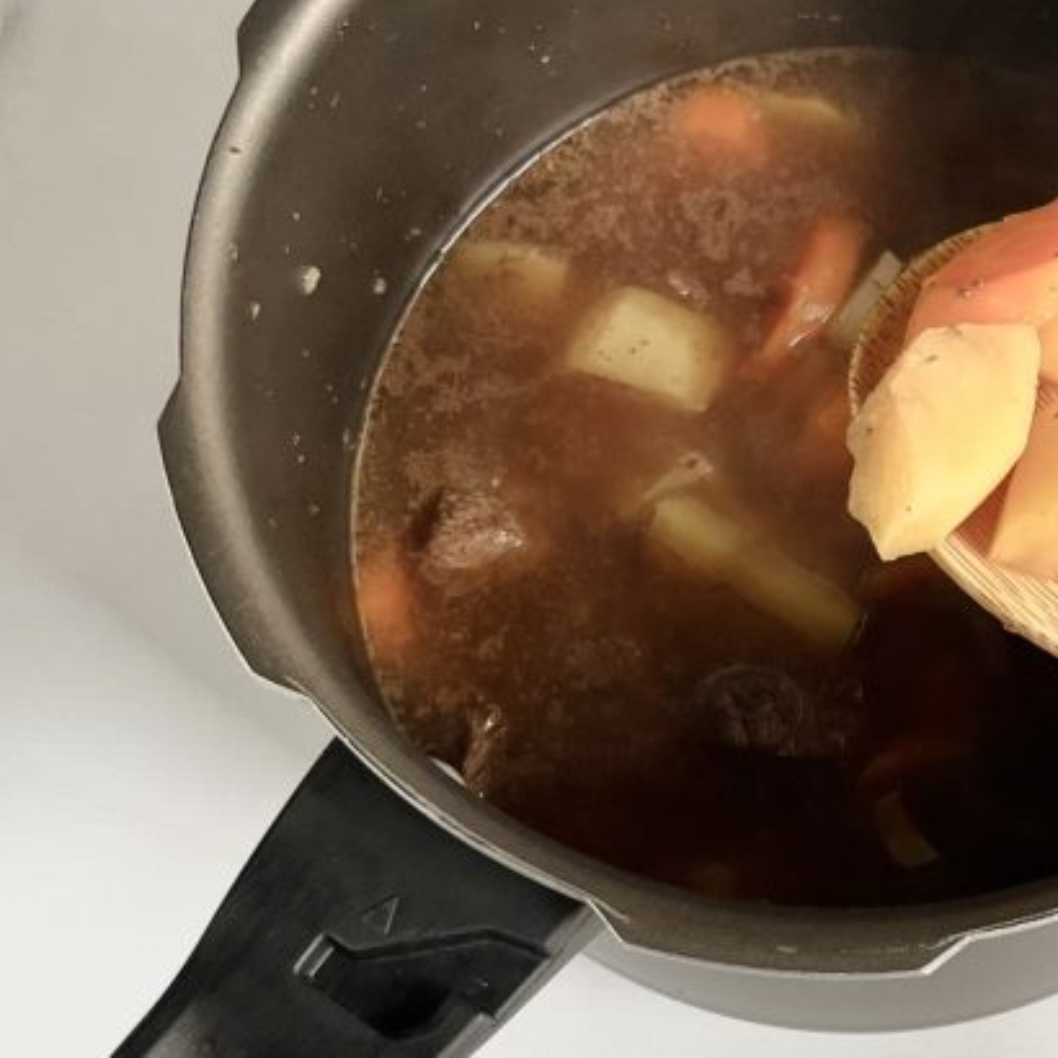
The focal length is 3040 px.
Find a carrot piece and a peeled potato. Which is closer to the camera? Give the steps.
Carrot piece: pixel (814, 285), depth ≈ 60.5 cm
Peeled potato: pixel (940, 432), depth ≈ 49.5 cm
Comparison: 49.5 < 60.5
Closer to the camera: peeled potato
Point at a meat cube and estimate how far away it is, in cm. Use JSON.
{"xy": [470, 540], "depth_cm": 57.8}
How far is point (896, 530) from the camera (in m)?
0.496
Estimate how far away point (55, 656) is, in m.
0.576
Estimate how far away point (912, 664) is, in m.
0.568
